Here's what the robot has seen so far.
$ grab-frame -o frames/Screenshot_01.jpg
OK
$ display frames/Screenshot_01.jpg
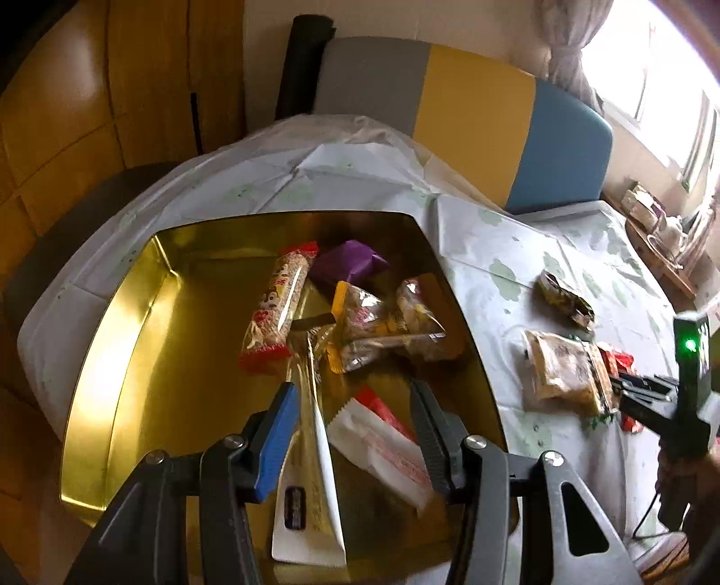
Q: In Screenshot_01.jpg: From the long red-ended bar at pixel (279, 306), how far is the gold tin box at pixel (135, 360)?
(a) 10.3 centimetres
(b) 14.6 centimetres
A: b
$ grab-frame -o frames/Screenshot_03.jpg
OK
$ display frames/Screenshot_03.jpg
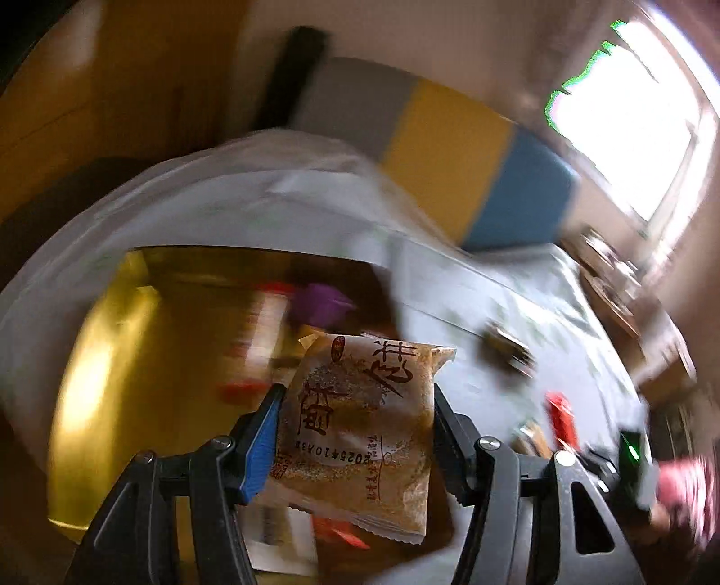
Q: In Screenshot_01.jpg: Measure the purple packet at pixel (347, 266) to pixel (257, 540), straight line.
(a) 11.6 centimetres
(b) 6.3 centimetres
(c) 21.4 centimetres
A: c
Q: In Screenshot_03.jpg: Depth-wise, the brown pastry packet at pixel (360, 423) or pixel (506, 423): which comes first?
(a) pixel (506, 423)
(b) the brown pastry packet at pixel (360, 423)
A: b
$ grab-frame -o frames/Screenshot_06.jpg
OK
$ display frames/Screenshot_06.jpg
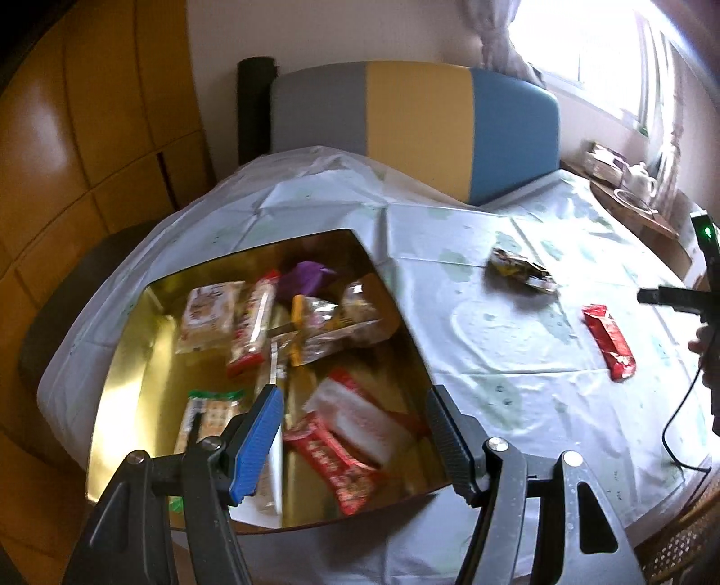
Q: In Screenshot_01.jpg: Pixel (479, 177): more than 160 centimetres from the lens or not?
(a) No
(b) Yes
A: a
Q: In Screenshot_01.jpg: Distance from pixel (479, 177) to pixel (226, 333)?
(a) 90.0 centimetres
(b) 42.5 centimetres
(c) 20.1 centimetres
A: a
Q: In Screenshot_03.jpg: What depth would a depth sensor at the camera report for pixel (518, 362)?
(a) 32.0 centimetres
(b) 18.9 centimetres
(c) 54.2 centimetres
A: a
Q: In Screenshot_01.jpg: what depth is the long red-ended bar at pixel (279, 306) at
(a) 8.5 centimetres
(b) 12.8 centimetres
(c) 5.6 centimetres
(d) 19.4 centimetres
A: d
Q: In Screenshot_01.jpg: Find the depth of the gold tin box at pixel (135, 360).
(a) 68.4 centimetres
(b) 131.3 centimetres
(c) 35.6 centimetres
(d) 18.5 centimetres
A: d
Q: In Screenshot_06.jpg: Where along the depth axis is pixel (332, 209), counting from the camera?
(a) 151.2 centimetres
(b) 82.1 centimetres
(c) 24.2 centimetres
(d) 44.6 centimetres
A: d
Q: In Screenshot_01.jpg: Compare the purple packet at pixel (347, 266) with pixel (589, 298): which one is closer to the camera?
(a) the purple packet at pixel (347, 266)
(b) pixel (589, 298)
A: a
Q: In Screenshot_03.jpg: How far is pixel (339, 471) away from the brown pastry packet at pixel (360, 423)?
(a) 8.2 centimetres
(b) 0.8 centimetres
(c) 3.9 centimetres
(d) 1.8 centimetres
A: d
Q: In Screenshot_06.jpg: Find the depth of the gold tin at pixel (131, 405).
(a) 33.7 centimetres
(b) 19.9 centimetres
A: b
